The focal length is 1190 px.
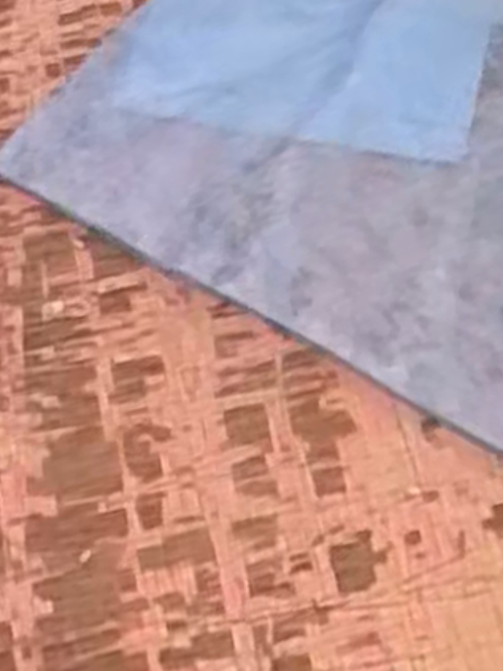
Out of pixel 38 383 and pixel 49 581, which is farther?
pixel 38 383

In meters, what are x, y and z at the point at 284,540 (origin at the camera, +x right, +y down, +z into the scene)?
(0.006, 0.035, 0.209)

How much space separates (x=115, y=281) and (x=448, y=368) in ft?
0.223

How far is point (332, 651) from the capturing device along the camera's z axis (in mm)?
199

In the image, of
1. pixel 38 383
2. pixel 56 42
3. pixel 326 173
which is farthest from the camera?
pixel 56 42

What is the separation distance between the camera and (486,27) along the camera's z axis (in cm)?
27.4

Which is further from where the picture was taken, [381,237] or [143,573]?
[381,237]

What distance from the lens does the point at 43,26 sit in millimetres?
283

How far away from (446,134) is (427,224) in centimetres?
2.5

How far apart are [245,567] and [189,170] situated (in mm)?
88

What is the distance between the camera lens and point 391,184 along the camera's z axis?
24.9cm

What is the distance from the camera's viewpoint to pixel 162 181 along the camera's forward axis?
25.1cm

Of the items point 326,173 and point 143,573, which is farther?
point 326,173

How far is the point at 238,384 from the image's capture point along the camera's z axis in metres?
0.226

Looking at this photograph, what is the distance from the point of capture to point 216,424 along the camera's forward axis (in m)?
0.222

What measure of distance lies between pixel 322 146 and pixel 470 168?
31 millimetres

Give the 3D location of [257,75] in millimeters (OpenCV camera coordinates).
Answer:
(1, -59, 266)

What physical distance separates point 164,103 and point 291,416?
8.2 centimetres

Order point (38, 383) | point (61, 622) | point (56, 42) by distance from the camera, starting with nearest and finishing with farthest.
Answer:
point (61, 622), point (38, 383), point (56, 42)

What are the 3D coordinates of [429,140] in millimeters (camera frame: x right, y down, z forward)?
(38, -42, 254)

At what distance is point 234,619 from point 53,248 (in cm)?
8.7

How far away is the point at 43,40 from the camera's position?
281 millimetres

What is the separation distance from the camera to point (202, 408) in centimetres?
22.4
